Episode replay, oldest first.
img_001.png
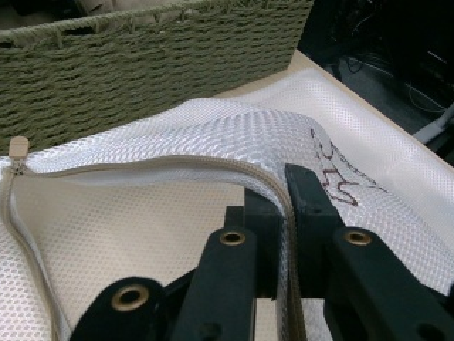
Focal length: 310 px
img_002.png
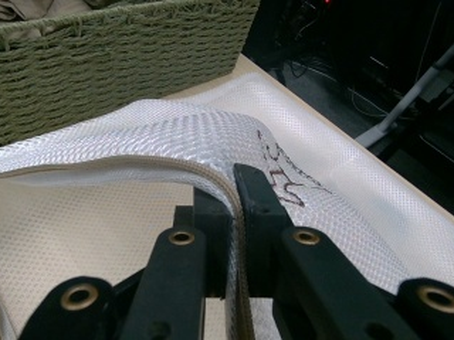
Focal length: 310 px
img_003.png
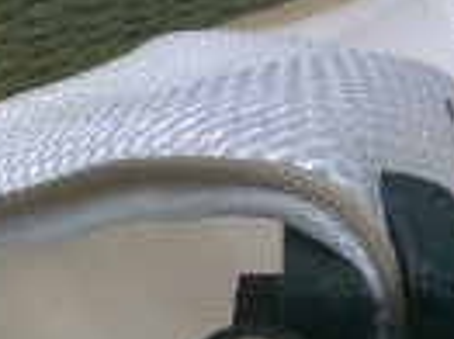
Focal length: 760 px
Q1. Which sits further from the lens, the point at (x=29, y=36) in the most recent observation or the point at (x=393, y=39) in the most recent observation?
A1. the point at (x=393, y=39) in the most recent observation

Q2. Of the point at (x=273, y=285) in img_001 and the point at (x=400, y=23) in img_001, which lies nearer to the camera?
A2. the point at (x=273, y=285) in img_001

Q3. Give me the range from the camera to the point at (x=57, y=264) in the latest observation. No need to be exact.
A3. 29 cm

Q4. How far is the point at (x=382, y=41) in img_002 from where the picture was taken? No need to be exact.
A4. 156 cm

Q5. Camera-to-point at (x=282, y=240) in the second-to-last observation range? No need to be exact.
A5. 7 cm

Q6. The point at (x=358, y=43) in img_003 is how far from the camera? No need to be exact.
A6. 40 cm

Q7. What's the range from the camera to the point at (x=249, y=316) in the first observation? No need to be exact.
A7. 5 cm

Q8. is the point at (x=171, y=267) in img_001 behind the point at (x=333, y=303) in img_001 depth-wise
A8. yep

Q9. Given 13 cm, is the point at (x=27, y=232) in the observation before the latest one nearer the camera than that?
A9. nope

